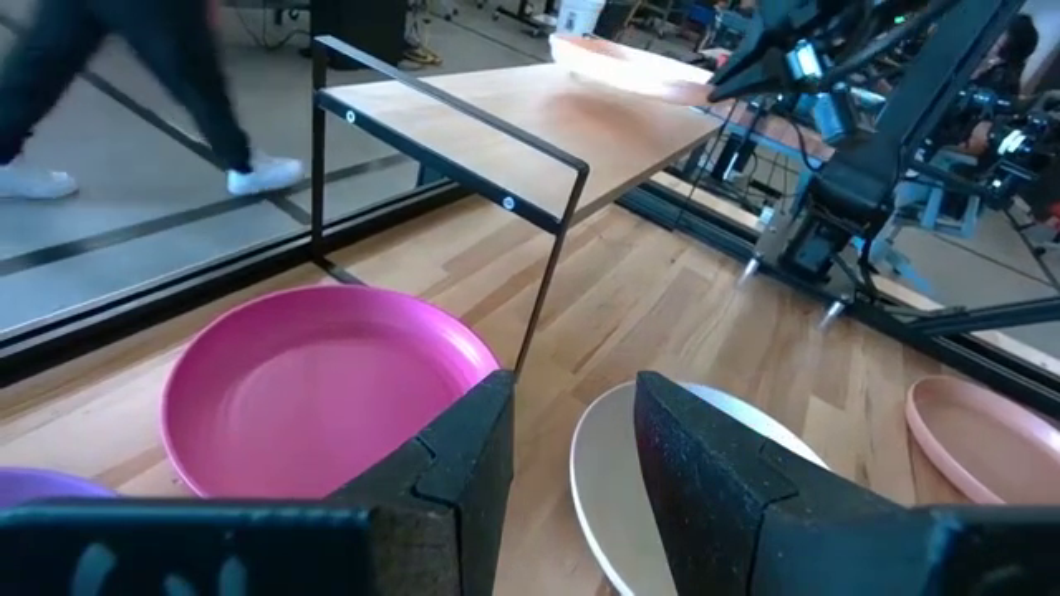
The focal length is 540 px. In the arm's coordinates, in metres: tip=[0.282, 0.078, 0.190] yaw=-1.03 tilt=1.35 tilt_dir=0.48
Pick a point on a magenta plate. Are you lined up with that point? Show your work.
Magenta plate: at (318, 374)
Where the gripper would land if it went straight down: below the image
Gap right in the image: about -0.106 m
Gap up in the image: about 0.186 m
Image right, in the arm's axes = (cos(yaw), sin(yaw)) = (cos(-1.03), sin(-1.03)) = (0.515, -0.857)
Image up, in the arm's axes = (-sin(yaw), cos(yaw)) = (0.857, 0.515)
Move = gap right * image right + gap up * image up = -0.106 * (0.515, -0.857) + 0.186 * (0.857, 0.515) = (0.105, 0.187) m
Goal = tip + move = (0.282, 0.078) + (0.105, 0.187) = (0.387, 0.265) m
Length of the move = sqrt(0.105^2 + 0.187^2) = 0.214 m
Lined up (within 0.02 m)? 0.214 >= 0.02, so no
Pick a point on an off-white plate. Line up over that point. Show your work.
Off-white plate: at (613, 505)
Where the gripper would land if it went straight down: below the image
Gap right in the image: about 0.094 m
Gap up in the image: about 0.129 m
Image right, in the arm's axes = (cos(yaw), sin(yaw)) = (cos(-1.03), sin(-1.03)) = (0.515, -0.857)
Image up, in the arm's axes = (-sin(yaw), cos(yaw)) = (0.857, 0.515)
Move = gap right * image right + gap up * image up = 0.094 * (0.515, -0.857) + 0.129 * (0.857, 0.515) = (0.159, -0.014) m
Goal = tip + move = (0.282, 0.078) + (0.159, -0.014) = (0.441, 0.064) m
Length of the move = sqrt(0.159^2 + (-0.014)^2) = 0.160 m
Lined up before the move (within 0.02 m)? 0.160 >= 0.02, so no
